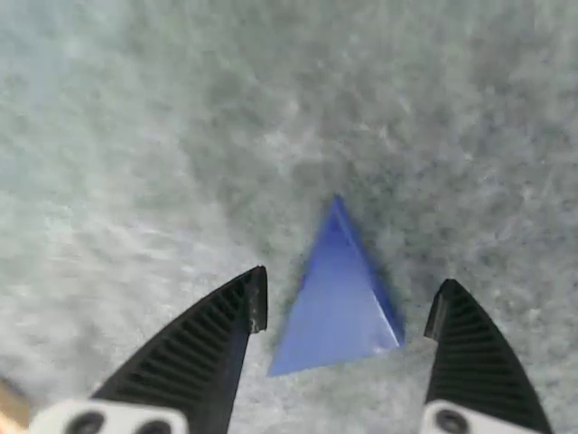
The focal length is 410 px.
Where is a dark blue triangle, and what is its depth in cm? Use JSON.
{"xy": [339, 303], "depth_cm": 12.3}
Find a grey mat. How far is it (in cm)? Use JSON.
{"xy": [136, 136], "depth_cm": 12.9}
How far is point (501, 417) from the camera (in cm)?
7.5
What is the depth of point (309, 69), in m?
0.112
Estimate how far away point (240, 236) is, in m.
0.133
